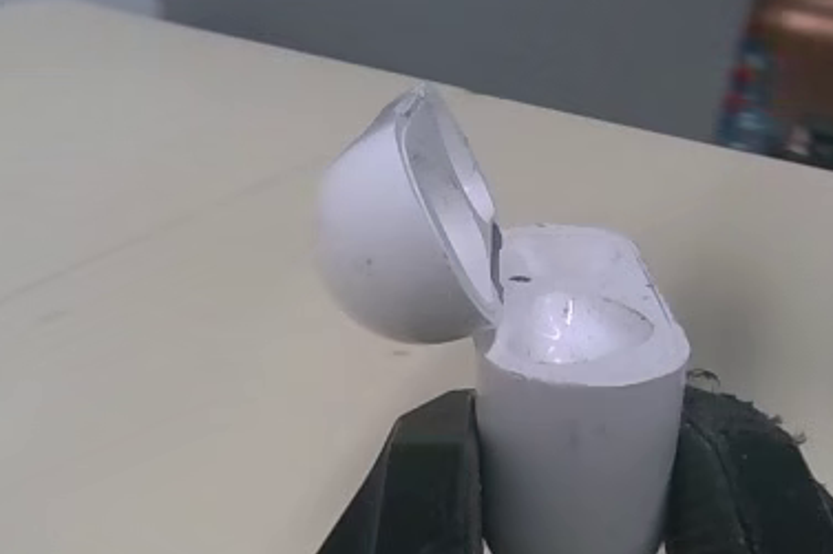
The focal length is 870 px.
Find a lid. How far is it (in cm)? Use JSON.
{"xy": [407, 235], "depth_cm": 7.5}
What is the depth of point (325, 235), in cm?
7.8
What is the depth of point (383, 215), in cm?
7.5
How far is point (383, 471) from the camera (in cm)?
7.6
